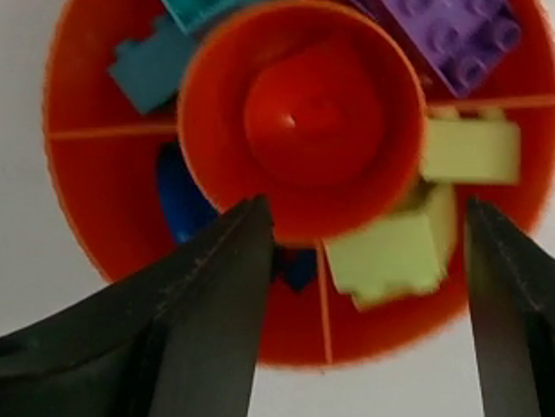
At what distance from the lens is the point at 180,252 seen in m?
0.116

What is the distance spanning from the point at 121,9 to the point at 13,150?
10.7 cm

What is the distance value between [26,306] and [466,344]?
7.32 inches

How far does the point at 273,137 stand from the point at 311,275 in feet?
0.165

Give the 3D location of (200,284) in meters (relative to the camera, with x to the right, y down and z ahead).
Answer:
(-0.010, 0.010, 0.101)

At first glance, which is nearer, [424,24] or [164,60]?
[424,24]

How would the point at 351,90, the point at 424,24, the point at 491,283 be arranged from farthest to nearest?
the point at 351,90 → the point at 424,24 → the point at 491,283

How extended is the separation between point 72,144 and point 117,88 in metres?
0.034

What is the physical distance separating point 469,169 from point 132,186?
10.8 cm

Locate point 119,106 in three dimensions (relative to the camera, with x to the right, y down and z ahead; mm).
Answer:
(-50, -33, 236)

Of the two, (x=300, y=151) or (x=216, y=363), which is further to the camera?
(x=300, y=151)

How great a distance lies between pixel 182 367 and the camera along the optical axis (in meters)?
0.090

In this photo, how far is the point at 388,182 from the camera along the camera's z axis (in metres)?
0.194

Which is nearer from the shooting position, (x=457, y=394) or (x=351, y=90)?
(x=351, y=90)

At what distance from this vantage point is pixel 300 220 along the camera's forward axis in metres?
0.203

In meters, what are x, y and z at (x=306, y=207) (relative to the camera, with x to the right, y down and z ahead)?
(0.009, 0.000, 0.220)

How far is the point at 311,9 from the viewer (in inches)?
6.95

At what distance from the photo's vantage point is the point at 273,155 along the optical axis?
25.0cm

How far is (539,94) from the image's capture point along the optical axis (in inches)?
7.81

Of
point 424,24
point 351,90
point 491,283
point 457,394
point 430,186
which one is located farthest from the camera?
point 457,394

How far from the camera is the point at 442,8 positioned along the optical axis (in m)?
0.190

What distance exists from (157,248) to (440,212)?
92 mm

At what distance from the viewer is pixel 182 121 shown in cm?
17.7
